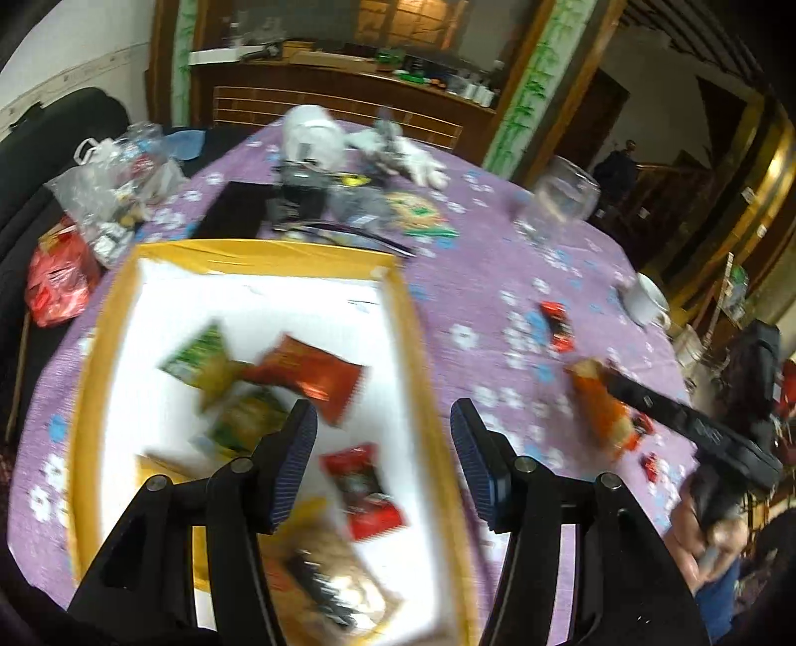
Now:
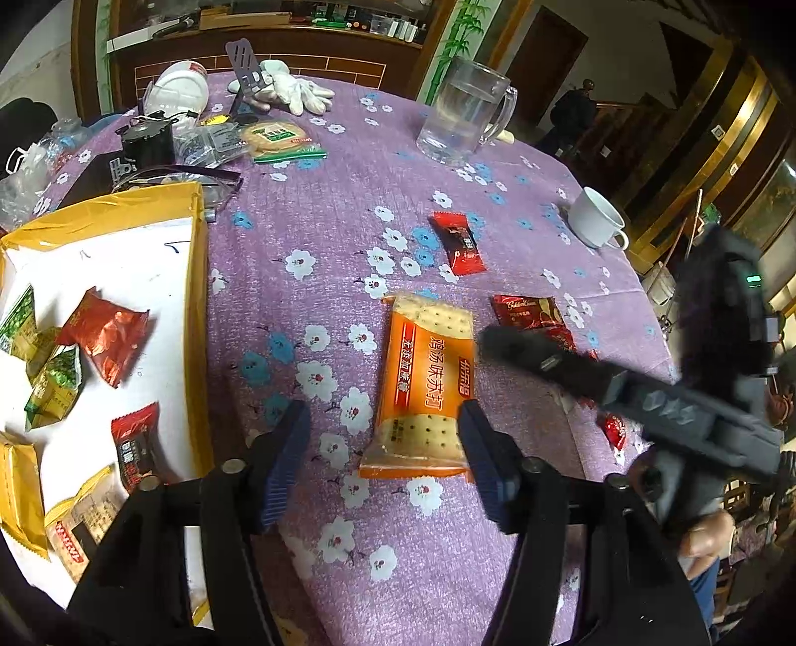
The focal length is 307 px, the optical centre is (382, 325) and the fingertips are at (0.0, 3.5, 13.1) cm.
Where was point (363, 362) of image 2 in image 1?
[516, 415]
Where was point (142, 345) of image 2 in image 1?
[358, 393]
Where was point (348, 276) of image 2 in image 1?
[496, 350]
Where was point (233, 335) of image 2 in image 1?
[435, 391]
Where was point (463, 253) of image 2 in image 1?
[561, 335]
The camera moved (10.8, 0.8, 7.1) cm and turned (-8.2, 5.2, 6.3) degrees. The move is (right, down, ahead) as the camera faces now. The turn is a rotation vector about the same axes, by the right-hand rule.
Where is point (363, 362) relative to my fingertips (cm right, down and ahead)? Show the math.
In image 1: (516, 415)
Lens distortion: too large to triangulate
Estimated depth ≈ 18.8 cm
Right of the camera = (x − centre x) × depth / focal length = (363 − 382) × 18.8 / 307 = -1.2 cm
Down from the camera = (y − centre y) × depth / focal length = (362 − 325) × 18.8 / 307 = 2.3 cm
Offset = (right, down, depth) − fingertips = (-1.2, 2.3, 18.8) − (0.0, 3.5, 13.1) = (-1.2, -1.2, 5.7) cm
Between the fingers? no
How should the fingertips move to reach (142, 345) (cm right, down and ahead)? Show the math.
In image 1: (358, 393)
Lens distortion: too large to triangulate
Estimated depth ≈ 14.8 cm
Right of the camera ≈ -15.0 cm
Down from the camera ≈ 1.2 cm
Offset = (right, down, depth) − fingertips = (-15.0, 1.2, 14.8) − (0.0, 3.5, 13.1) = (-15.0, -2.3, 1.7) cm
Between the fingers? no
